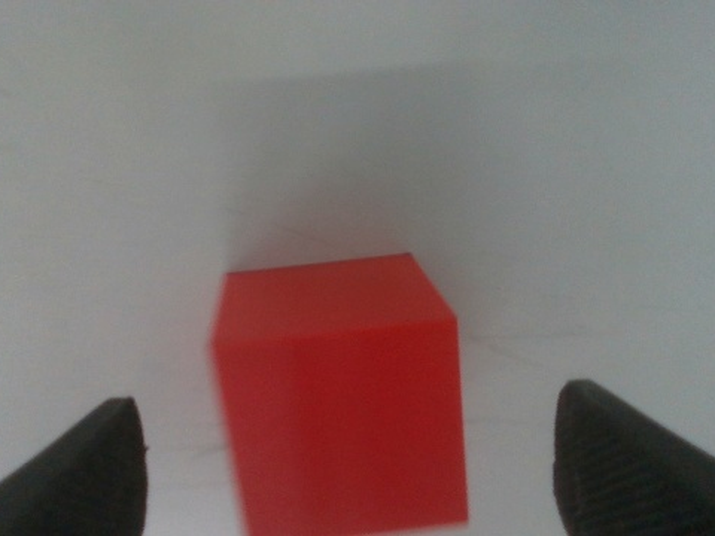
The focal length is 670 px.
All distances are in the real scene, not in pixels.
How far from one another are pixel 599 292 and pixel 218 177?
107 millimetres

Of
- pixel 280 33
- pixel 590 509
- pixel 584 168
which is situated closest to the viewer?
pixel 590 509

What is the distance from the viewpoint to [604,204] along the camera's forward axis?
7.14 inches

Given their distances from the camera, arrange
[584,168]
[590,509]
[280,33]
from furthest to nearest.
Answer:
[584,168]
[280,33]
[590,509]

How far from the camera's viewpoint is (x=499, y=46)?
0.167 m

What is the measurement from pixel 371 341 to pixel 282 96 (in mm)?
65

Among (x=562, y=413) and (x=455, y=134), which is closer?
(x=562, y=413)

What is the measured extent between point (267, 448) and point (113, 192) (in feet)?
0.237

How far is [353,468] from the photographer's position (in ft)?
0.464

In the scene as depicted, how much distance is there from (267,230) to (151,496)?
0.083 meters

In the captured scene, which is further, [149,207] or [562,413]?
[149,207]

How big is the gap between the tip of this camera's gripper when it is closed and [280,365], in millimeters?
25

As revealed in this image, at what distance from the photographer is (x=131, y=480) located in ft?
0.357

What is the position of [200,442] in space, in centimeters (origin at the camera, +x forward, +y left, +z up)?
(18.5, 4.3, -4.8)

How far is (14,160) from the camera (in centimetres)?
15.6

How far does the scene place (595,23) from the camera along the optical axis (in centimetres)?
16.9

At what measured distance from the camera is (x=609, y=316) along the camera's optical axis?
0.623ft

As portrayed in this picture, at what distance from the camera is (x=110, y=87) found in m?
0.155

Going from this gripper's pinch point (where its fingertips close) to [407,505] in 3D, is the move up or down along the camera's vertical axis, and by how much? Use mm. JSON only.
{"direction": "down", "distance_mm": 20}

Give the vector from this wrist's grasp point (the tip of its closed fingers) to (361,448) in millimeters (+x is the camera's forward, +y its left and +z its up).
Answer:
(21, -1, -7)

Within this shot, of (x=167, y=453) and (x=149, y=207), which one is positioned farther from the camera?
(x=167, y=453)

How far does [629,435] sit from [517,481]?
11.1 centimetres

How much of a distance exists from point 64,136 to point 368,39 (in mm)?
75

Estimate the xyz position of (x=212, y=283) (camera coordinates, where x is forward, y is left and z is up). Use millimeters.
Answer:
(172, 37, -4)

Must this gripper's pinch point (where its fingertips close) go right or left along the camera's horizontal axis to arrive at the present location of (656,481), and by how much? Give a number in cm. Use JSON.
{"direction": "right", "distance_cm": 3.8}

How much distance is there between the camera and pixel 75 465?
3.56 inches

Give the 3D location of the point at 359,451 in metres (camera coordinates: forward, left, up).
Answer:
(0.141, 0.000, -0.038)
